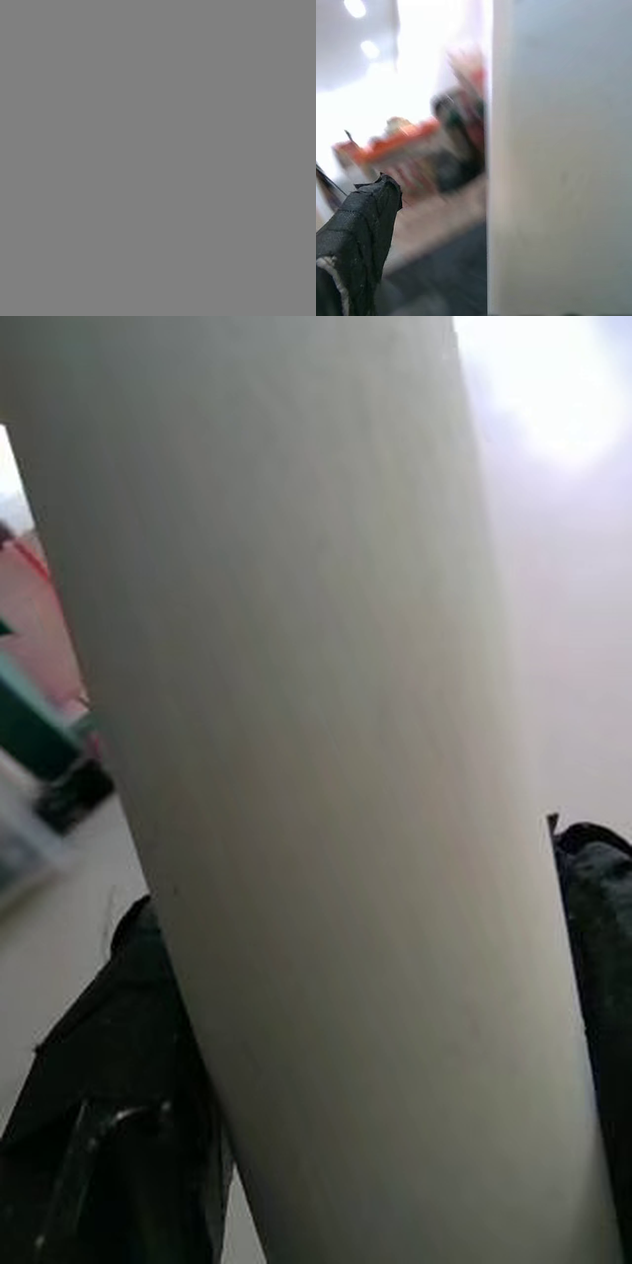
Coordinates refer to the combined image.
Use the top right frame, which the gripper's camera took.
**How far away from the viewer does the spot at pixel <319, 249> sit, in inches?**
2 in

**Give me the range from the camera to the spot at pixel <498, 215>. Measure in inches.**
3 in

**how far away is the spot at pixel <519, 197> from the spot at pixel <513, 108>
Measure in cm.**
2 cm

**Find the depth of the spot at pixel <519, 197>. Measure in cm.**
7 cm

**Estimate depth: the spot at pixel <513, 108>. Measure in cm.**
6 cm

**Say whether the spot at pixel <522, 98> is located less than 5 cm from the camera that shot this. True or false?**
false

